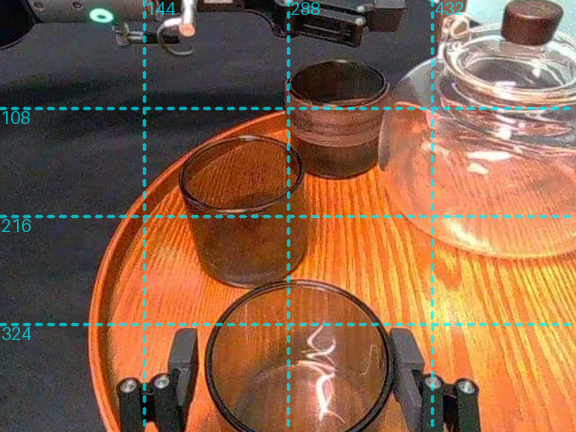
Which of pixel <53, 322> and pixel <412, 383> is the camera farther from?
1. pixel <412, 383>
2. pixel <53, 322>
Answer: 2
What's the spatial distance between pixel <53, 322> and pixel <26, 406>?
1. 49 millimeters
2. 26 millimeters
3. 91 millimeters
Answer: 1
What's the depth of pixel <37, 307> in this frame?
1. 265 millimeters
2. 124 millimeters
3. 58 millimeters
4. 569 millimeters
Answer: 1
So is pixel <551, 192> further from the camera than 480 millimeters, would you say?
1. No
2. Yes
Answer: 1
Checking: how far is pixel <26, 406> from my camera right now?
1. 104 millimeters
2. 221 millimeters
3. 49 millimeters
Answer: 2
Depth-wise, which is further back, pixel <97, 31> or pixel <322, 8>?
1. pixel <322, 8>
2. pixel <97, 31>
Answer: 2
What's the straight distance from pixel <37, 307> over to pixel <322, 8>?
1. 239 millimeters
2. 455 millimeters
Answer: 1
